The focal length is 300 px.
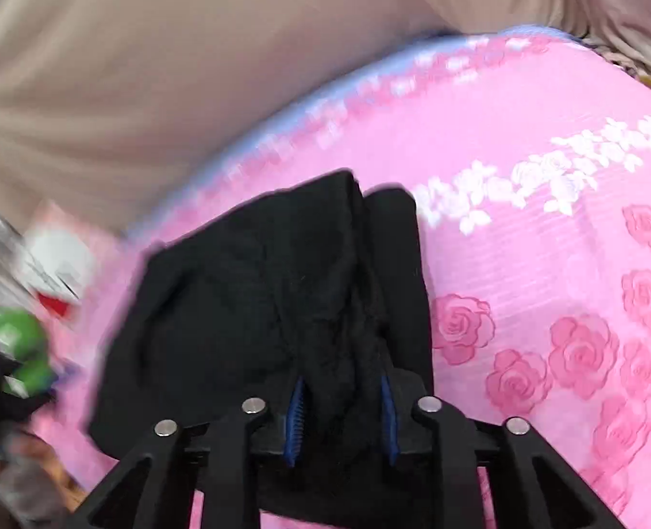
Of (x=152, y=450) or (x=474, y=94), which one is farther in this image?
(x=474, y=94)

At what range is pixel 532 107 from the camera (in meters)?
0.219

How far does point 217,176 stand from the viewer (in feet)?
1.964

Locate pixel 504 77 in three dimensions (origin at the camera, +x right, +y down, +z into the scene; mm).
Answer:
(224, -244, 272)

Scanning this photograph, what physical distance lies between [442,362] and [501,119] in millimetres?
248

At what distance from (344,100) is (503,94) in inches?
10.80

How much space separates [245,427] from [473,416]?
0.111 meters

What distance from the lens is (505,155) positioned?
0.679 ft

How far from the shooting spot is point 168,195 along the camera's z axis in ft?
2.224

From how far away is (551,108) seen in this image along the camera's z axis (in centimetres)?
20.4

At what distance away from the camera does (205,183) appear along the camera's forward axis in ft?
2.080

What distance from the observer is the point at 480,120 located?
25.1 cm

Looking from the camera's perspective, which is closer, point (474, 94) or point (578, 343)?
point (578, 343)

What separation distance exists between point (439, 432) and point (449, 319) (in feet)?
0.337

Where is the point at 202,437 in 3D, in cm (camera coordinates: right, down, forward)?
(-3.6, 4.8, 6.8)

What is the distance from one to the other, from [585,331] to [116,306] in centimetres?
76.2

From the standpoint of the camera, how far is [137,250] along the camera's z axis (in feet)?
2.343

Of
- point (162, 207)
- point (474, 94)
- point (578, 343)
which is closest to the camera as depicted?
point (578, 343)

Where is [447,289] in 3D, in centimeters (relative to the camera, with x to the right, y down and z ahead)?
(7.4, 1.5, 17.0)

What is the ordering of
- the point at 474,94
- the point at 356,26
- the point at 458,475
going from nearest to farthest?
the point at 458,475
the point at 474,94
the point at 356,26

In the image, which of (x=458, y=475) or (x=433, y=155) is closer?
(x=458, y=475)

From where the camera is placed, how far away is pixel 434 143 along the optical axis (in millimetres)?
266

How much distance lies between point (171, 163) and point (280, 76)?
0.319m
